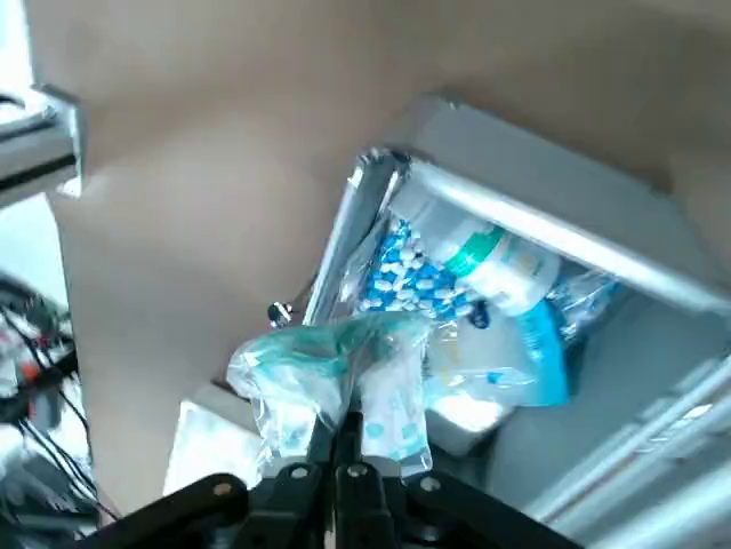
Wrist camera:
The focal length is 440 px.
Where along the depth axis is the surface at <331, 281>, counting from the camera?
199 mm
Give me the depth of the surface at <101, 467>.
650 mm
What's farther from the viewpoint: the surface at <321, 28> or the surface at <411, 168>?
The surface at <321, 28>
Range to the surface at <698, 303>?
152 mm
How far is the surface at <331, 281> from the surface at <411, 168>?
67 mm
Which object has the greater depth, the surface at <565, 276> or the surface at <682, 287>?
The surface at <565, 276>
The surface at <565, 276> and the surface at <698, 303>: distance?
104 mm
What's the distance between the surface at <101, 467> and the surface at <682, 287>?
761 mm
